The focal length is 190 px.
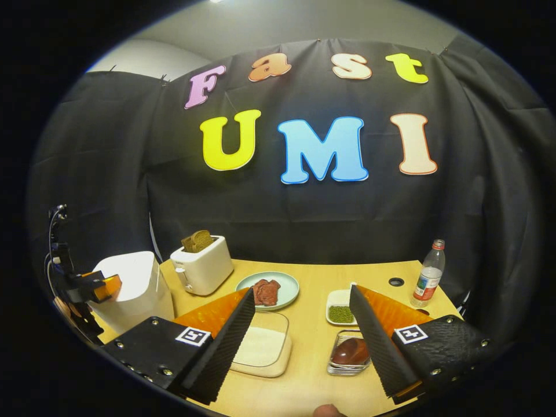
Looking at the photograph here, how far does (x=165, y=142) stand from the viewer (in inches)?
34.69

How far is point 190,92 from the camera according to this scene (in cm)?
78.6

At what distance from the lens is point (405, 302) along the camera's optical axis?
0.359m

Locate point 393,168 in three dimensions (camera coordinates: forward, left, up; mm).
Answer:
(600, -441, 179)

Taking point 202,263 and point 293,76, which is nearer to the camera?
point 202,263

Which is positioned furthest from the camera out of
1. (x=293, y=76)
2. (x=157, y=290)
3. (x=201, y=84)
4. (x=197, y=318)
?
(x=201, y=84)

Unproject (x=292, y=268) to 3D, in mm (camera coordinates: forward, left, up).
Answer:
(674, -50, -260)

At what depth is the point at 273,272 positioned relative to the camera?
2.007 ft

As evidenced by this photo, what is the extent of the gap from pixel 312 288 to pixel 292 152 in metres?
0.574

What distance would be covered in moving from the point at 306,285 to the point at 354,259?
0.973ft

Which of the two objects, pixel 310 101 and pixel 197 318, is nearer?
pixel 197 318

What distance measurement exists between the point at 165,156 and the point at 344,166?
0.957 metres

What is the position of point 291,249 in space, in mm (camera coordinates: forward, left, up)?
(804, -56, -206)

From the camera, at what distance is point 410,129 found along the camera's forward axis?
0.537 m

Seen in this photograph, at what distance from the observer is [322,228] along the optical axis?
73.9 centimetres

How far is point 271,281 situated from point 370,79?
101.6cm

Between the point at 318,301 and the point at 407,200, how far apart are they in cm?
54.5

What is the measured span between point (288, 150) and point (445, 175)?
2.245 ft

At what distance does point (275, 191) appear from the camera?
76.8 cm

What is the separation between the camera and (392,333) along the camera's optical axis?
61 millimetres

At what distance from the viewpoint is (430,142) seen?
1.700 feet

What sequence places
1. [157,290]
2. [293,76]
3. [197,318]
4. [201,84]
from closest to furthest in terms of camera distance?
1. [197,318]
2. [157,290]
3. [293,76]
4. [201,84]

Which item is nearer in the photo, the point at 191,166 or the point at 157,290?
the point at 157,290
